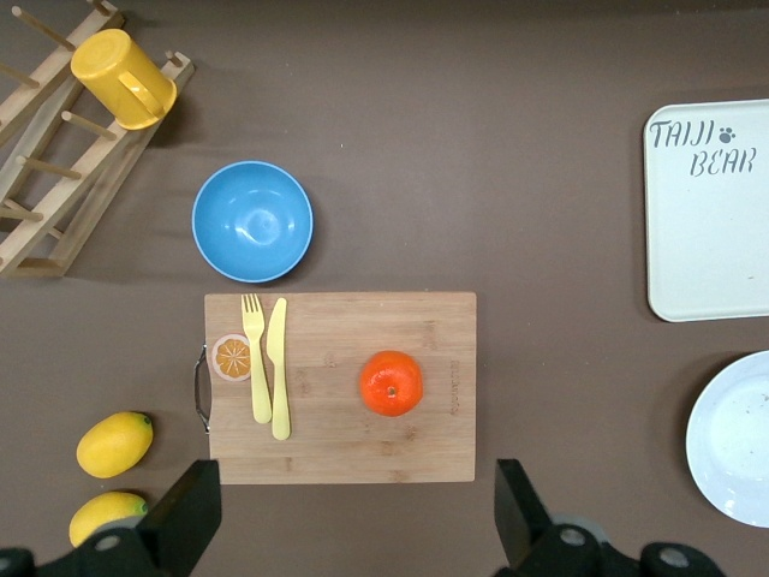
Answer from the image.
Q: In a largest-first ranking, would it be wrong to place the orange at (x=391, y=375) behind the blue bowl at (x=252, y=210)?
A: No.
Q: Suppose someone pokes the blue bowl at (x=252, y=210) so it slides right in the picture; does it go toward the centre or away from the centre of the frame?
A: Toward the centre.
